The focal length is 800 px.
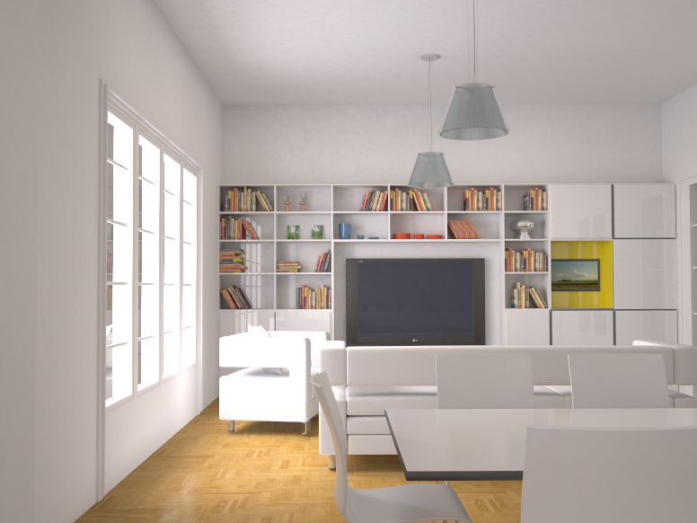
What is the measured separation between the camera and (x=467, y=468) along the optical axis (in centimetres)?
237

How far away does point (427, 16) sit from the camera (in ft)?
21.6

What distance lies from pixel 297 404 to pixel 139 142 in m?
2.53

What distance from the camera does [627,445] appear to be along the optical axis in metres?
1.91

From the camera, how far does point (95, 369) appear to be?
4692 millimetres

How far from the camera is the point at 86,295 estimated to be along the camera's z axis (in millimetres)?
4534

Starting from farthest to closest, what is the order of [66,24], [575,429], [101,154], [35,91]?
[101,154], [66,24], [35,91], [575,429]

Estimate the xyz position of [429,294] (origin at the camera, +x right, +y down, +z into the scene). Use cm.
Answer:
(97, 39, 950)

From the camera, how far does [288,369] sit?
740 centimetres

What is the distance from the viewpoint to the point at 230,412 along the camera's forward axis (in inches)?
270

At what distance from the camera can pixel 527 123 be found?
9749 millimetres

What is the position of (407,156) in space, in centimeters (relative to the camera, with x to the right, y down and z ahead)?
(72, -128, 973)

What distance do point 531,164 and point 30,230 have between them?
7.45 metres

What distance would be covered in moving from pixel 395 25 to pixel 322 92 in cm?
240

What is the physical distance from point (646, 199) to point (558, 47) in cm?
275

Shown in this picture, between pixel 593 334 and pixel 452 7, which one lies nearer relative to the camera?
pixel 452 7

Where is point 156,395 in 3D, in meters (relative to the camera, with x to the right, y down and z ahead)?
(-1.50, 1.05, 6.23)

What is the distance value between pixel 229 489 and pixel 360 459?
1201mm

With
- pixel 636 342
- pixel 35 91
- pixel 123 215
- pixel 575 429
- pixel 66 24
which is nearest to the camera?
pixel 575 429

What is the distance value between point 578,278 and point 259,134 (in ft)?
13.9

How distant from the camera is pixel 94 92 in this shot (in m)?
4.69

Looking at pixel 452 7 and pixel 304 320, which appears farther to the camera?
pixel 304 320

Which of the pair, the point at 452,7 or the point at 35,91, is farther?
the point at 452,7
